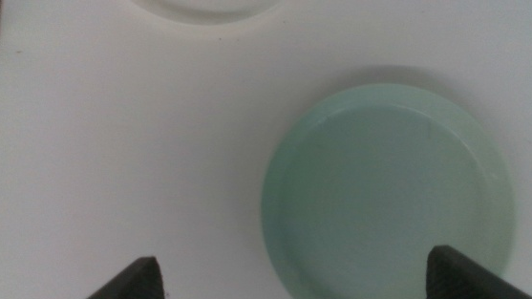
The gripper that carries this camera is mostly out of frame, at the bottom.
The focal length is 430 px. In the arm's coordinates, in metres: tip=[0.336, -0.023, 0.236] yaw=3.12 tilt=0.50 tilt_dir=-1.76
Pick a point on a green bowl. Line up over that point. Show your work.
Green bowl: at (294, 260)
Where the gripper would land: (268, 250)
Error right in the picture: about 0.019 m
Error up in the picture: about -0.008 m
Picture right, in the arm's axes = (cos(yaw), sin(yaw)) = (cos(3.12), sin(3.12)) = (-1.000, 0.022)
Picture up, in the arm's axes = (-sin(yaw), cos(yaw)) = (-0.022, -1.000)
Move = error right * picture right + error up * picture up = 0.019 * (-1.000, 0.022) + (-0.008) * (-0.022, -1.000) = (-0.019, 0.008) m
New position = tip + move = (0.336, -0.023) + (-0.019, 0.008) = (0.317, -0.015) m
Distance to move = sqrt((-0.019)^2 + 0.008^2) = 0.021 m
Lined up to begin with (within 0.02 m)? 0.021 >= 0.02, so no
